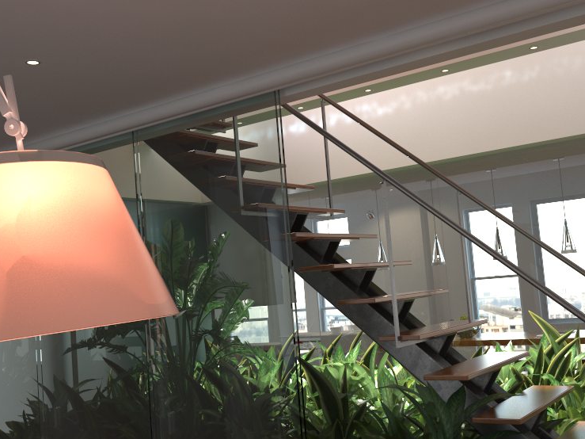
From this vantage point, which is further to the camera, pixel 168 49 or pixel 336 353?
pixel 336 353

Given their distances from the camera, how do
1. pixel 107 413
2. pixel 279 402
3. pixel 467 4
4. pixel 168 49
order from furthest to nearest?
pixel 107 413, pixel 279 402, pixel 168 49, pixel 467 4

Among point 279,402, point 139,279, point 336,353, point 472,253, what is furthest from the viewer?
point 472,253

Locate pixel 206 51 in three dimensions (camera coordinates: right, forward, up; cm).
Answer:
(-33, 271, 64)

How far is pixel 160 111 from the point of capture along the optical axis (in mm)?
3360

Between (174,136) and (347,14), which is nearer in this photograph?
(347,14)

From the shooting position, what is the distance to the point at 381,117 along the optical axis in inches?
214

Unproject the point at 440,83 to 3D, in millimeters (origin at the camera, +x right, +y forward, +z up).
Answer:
(1091, 5131, 1000)

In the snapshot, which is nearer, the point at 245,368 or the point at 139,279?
the point at 139,279

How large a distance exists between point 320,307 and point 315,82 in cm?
316

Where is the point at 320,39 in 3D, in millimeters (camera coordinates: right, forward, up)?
(105, 2653, 679)

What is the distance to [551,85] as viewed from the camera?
4639 mm

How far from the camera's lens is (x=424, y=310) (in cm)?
531

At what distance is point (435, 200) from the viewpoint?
208 inches

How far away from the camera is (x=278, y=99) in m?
3.11

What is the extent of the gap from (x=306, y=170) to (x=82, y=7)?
12.1 feet

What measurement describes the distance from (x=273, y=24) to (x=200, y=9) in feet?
0.94

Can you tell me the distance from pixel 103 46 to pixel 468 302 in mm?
2150

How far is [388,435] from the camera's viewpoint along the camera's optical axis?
315 cm

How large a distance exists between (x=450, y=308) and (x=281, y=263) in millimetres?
2524

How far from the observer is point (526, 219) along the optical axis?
16.0 ft

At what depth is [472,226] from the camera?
5.10 m

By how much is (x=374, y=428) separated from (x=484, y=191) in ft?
7.55
